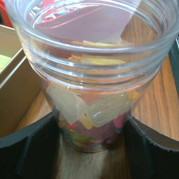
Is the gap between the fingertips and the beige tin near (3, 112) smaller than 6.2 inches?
Yep.

